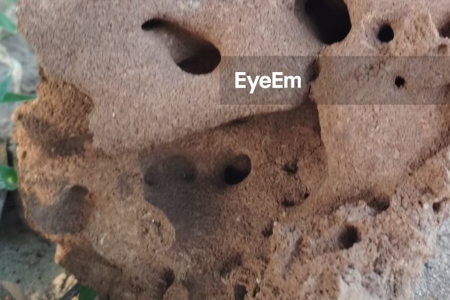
* **range to the hole in rock seen at column 185, row 47:** 256 millimeters.
* **measured distance the hole in rock seen at column 185, row 47 to the porous brown rock seen at column 214, row 153:** 36 millimeters.
* **the hole in rock seen at column 185, row 47 measured length:** 27 millimeters.
